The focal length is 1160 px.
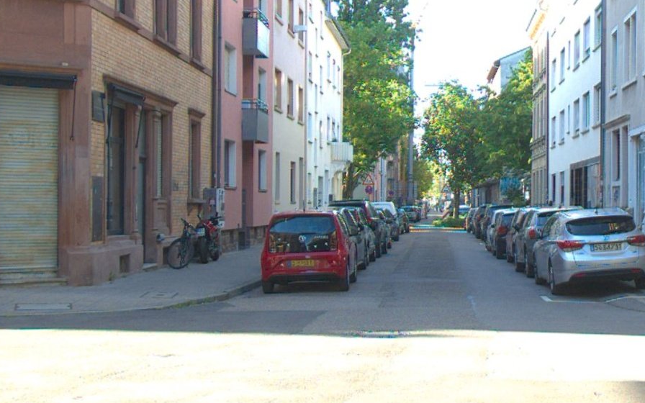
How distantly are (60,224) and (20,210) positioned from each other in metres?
0.74

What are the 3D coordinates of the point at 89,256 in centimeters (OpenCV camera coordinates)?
(-402, 92, 2091)

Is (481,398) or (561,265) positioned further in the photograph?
(561,265)

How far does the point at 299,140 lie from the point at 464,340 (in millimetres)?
38804

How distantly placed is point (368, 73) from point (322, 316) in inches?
2493

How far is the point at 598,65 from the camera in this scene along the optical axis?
41316 mm

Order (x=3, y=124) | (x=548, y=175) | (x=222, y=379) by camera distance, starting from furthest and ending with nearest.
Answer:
1. (x=548, y=175)
2. (x=3, y=124)
3. (x=222, y=379)

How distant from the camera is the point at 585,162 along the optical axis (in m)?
44.9

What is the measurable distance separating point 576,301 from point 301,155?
1299 inches

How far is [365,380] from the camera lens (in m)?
10.1

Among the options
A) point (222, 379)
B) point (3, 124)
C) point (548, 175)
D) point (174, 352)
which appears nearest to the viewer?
point (222, 379)

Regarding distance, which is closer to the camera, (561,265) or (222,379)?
(222,379)

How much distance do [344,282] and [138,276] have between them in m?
4.59

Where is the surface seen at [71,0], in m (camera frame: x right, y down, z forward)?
(-4.29, -3.31, 20.74)

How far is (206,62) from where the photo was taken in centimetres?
3155

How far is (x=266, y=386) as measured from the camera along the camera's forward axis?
9.88m

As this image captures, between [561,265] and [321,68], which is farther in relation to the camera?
[321,68]

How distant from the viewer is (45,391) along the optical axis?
399 inches

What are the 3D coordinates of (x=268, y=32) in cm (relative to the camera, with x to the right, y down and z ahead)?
(-175, -529, 3879)

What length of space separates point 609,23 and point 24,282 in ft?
80.1

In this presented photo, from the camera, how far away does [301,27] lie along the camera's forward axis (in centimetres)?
4937

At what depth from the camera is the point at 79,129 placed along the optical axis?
20884 mm

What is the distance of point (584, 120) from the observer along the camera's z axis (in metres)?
45.6
